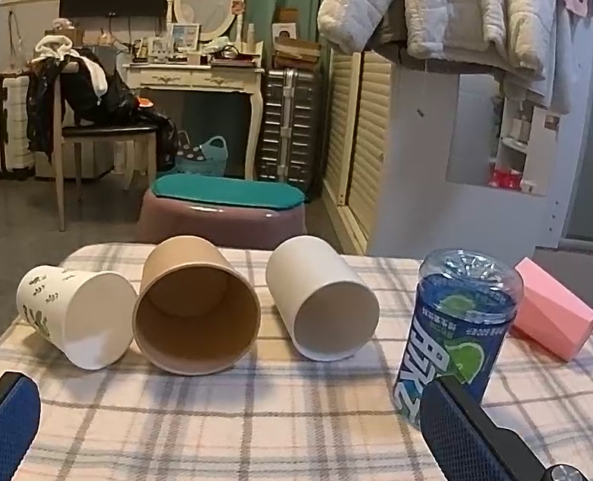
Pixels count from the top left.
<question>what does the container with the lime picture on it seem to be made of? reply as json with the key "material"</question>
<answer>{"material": "plastic"}</answer>
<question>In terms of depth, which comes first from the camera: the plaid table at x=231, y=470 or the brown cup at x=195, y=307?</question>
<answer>the plaid table</answer>
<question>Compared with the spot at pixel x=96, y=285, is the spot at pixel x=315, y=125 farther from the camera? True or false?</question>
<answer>true</answer>
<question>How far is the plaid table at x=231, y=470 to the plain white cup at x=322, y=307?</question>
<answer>0.143 metres</answer>
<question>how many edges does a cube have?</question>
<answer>twelve edges</answer>
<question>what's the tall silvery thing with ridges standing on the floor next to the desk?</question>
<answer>a hard-shell suitcase</answer>
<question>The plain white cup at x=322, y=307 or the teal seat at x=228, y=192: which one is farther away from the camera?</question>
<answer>the teal seat</answer>
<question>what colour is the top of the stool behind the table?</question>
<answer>the top of the stool is teal.</answer>
